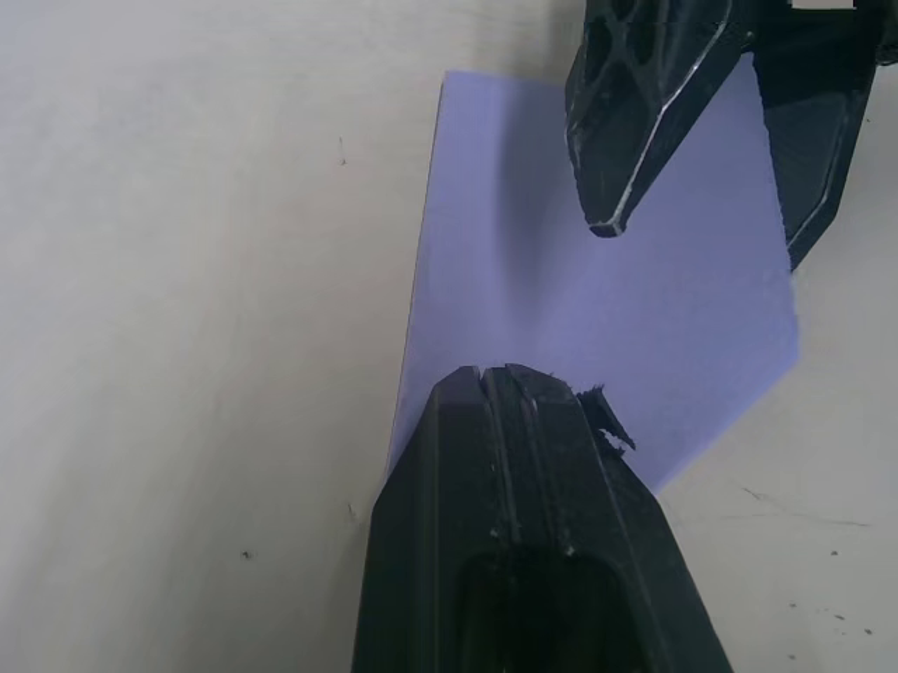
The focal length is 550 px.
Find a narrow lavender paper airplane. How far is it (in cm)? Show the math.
Location: (671, 314)
Endpoints: (419, 243), (790, 284)
Span in the image = sqrt((790 - 419)^2 + (284 - 243)^2) = 373 px
Real span ≈ 7.0 cm
Depth = focal length * real span / span in the image = 550 * 7.0 / 373 = 10.3 cm
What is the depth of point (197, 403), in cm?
10.6
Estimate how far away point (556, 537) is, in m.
0.057
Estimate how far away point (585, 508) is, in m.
0.059
